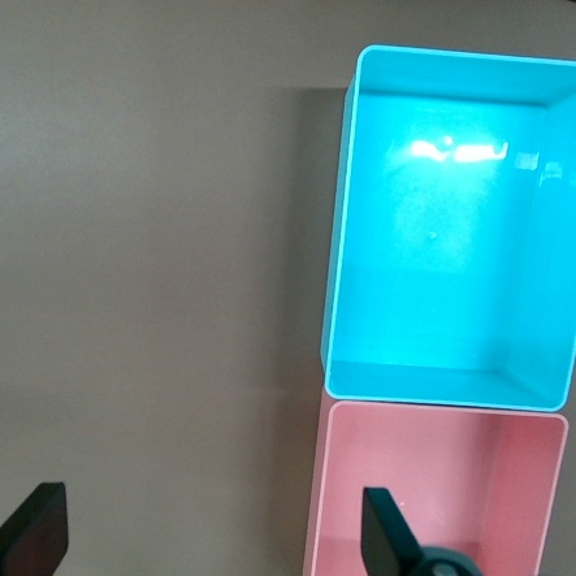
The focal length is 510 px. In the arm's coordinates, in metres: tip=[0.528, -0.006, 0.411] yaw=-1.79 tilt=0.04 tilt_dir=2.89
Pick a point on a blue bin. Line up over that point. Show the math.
Blue bin: pixel (333, 259)
Spot straight below the gripper: (238, 309)
Gap right in the picture: about 0.097 m
Gap up in the picture: about 0.057 m
Picture right, in the arm's axes = (cos(yaw), sin(yaw)) = (cos(-1.79), sin(-1.79)) = (-0.217, -0.976)
Picture up, in the arm's axes = (-sin(yaw), cos(yaw)) = (0.976, -0.217)
Move = gap right * picture right + gap up * picture up = 0.097 * (-0.217, -0.976) + 0.057 * (0.976, -0.217) = (0.035, -0.107) m
New position = tip + move = (0.528, -0.006) + (0.035, -0.107) = (0.563, -0.113) m
Length of the move = sqrt(0.035^2 + (-0.107)^2) = 0.113 m
Already lined up (within 0.02 m)? 0.113 >= 0.02, so no
